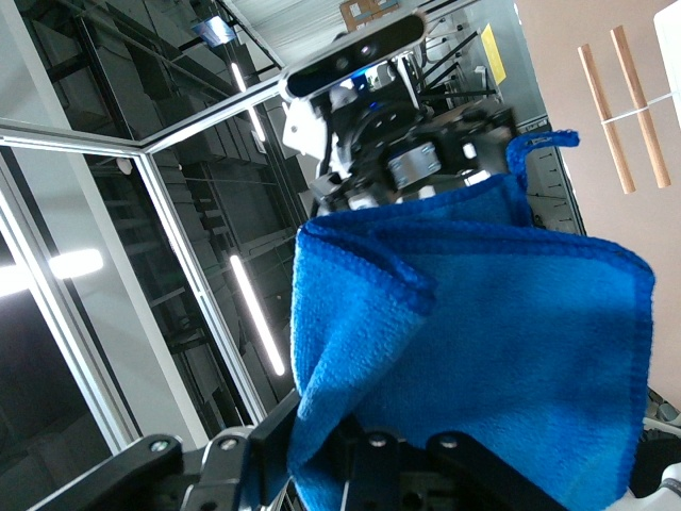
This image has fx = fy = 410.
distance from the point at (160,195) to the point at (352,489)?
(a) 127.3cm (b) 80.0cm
(a)
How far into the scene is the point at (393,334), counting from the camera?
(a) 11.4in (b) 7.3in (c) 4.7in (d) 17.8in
(c)
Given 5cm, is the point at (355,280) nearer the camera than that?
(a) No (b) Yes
(a)
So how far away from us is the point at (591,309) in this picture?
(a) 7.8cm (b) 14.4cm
(b)
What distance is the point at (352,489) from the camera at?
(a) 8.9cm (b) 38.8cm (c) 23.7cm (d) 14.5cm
(a)
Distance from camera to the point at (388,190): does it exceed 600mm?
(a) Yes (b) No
(b)
